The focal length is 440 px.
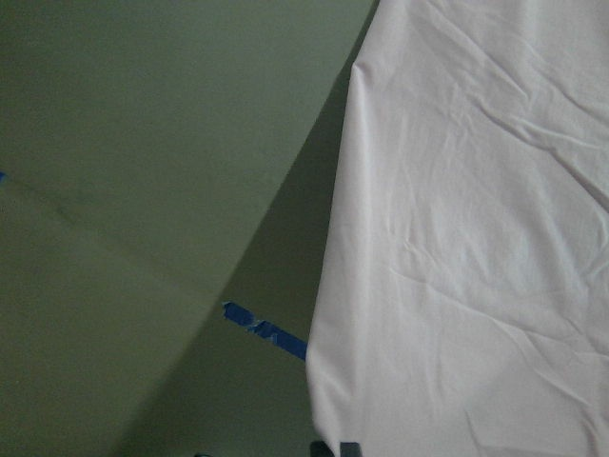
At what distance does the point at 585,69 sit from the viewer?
292 mm

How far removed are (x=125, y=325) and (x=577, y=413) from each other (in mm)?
288

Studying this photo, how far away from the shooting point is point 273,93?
272 mm

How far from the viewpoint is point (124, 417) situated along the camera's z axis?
0.264m

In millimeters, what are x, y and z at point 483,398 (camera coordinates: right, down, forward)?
(108, 101, 266)

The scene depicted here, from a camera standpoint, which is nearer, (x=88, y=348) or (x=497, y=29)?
(x=88, y=348)

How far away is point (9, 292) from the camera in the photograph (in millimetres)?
256

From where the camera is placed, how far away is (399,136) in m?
0.280

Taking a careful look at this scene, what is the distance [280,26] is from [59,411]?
0.267 m

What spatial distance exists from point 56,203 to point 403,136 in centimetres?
21.3

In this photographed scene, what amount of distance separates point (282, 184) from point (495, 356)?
170 mm

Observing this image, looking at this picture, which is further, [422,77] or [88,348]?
[422,77]

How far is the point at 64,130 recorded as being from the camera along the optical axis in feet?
0.853

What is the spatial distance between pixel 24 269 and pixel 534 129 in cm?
32.7

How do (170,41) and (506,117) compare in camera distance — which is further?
(506,117)

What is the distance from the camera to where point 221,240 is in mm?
269

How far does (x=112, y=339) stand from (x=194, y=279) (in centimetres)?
5.9

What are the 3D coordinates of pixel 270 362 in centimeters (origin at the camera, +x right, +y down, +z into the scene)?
(-2.1, 8.1, 27.2)

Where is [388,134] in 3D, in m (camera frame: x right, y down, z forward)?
(0.053, -0.061, 0.279)

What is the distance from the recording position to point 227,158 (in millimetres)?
270

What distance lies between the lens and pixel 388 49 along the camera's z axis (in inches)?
10.99
